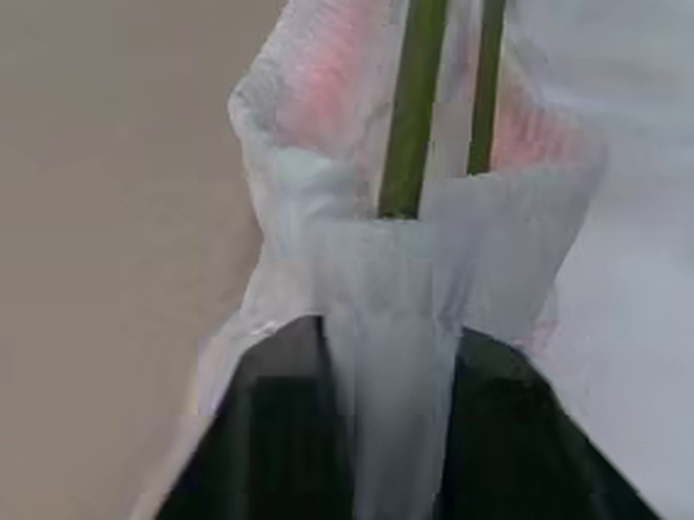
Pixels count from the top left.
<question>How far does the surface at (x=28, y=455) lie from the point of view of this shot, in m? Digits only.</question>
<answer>0.238</answer>
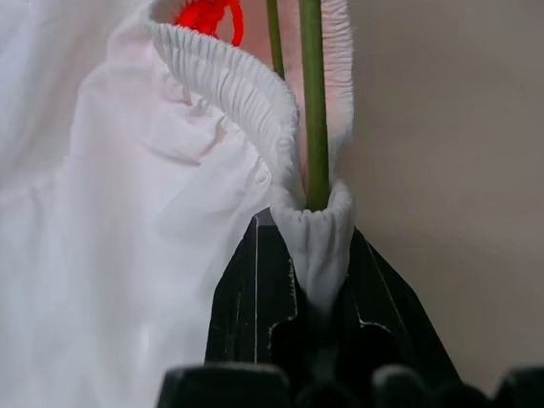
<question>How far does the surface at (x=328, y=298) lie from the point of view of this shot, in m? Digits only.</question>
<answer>0.064</answer>
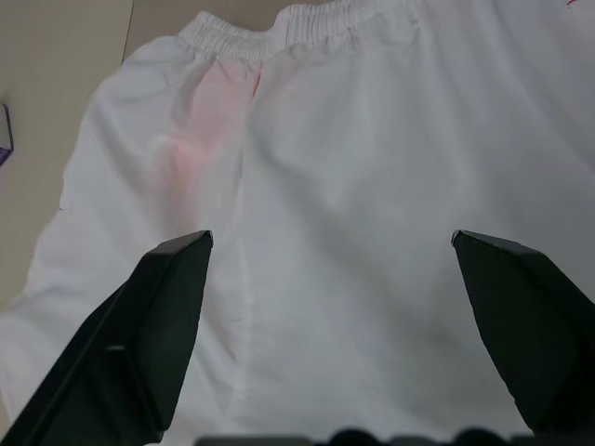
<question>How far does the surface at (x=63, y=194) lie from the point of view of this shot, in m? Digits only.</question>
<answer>0.303</answer>
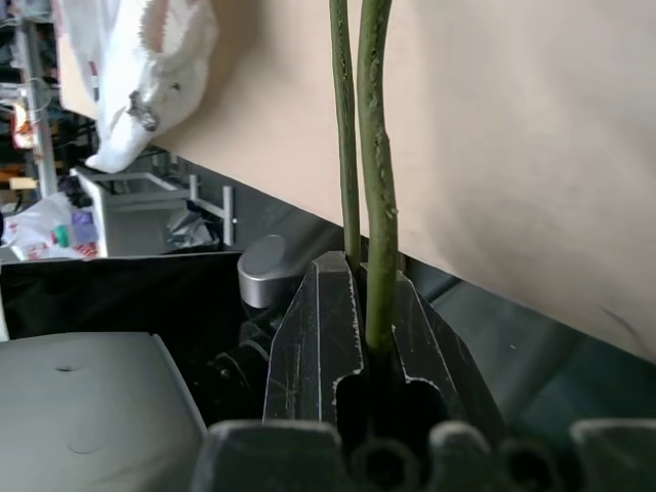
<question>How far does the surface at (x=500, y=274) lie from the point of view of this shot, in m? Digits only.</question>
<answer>0.115</answer>
